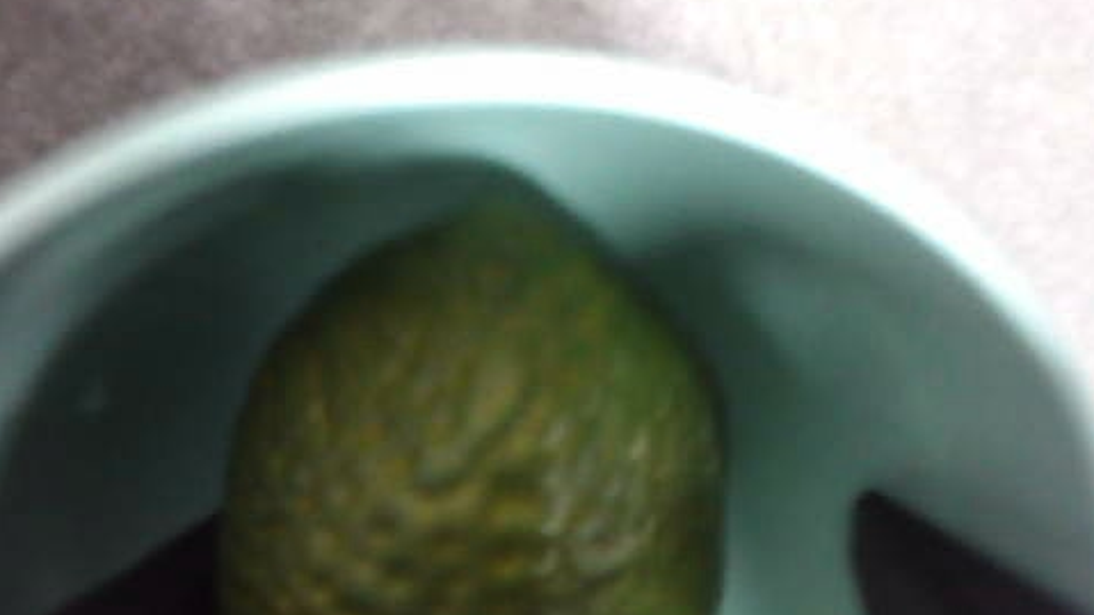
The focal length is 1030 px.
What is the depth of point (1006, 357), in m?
0.126
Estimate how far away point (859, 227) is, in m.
0.141
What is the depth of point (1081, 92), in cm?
16.4
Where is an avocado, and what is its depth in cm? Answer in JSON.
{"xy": [467, 561], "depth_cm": 8.5}
